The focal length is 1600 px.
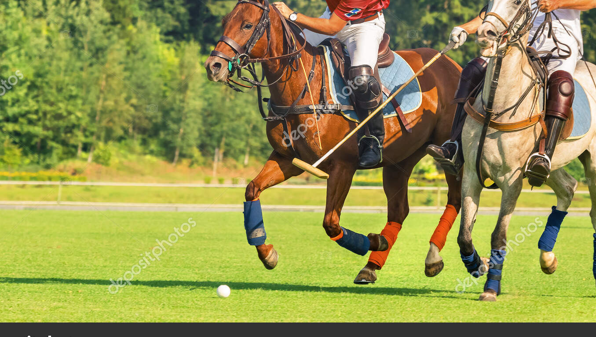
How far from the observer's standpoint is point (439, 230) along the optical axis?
15345 millimetres

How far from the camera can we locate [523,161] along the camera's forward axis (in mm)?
13504

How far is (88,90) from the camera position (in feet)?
253

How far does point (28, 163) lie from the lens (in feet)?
233

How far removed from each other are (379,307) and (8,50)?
59574mm

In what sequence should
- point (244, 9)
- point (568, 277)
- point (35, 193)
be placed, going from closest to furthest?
point (244, 9) → point (568, 277) → point (35, 193)

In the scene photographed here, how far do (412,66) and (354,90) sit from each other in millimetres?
1546

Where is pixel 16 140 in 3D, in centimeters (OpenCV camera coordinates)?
(-1242, -124, 7074)

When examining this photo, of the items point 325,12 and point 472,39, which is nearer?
point 325,12

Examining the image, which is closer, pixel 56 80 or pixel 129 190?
pixel 129 190

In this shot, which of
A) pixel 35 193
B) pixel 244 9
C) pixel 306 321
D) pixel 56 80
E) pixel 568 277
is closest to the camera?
pixel 306 321

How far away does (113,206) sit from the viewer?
46564 millimetres

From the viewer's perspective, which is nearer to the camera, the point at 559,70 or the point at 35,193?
the point at 559,70

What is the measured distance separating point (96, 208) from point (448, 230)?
99.3 feet

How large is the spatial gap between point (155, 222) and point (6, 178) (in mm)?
29899

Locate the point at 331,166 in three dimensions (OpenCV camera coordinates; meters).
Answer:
(0.32, -0.02, 15.28)

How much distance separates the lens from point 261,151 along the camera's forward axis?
78.5 m

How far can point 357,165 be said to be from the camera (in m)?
15.4

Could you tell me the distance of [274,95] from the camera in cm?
1534

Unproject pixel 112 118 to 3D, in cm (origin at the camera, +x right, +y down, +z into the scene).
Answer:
(-889, -239, 7688)

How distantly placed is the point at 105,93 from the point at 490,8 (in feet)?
215

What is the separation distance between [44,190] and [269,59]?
44.2 metres

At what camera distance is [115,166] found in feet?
232
